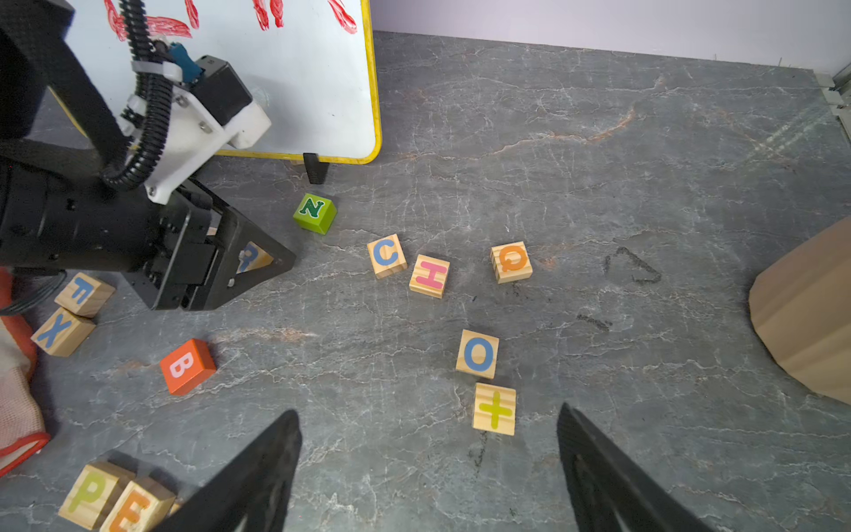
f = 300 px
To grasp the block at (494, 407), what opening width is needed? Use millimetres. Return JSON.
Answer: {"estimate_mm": 30}
